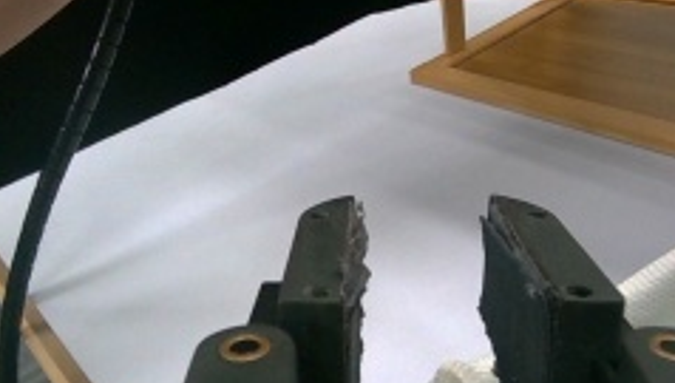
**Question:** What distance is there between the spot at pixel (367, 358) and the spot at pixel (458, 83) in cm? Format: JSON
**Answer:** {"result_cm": 24.9}

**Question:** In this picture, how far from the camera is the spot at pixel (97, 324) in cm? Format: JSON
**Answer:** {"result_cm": 32.0}

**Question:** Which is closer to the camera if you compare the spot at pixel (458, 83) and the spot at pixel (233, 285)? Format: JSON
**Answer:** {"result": "spot at pixel (233, 285)"}

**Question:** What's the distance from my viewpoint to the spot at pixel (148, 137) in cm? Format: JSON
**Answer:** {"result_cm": 49.1}

